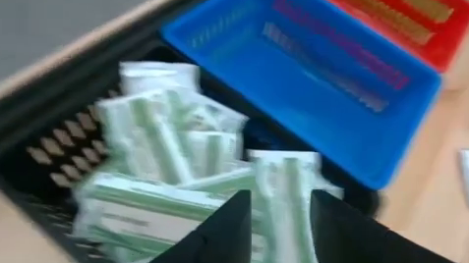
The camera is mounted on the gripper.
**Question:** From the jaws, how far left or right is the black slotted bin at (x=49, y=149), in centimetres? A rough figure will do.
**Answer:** 11 cm to the left

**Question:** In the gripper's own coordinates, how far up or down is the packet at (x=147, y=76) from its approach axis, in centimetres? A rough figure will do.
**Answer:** 4 cm up

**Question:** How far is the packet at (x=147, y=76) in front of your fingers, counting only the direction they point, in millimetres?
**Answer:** 77 mm

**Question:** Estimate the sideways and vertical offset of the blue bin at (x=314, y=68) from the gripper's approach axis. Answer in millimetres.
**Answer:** 40 mm to the right; 30 mm up

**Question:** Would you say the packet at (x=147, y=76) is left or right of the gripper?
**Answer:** Left

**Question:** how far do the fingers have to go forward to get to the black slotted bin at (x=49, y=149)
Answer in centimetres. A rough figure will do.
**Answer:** 5 cm

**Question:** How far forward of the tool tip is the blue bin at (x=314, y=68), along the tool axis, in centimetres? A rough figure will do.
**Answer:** 18 cm

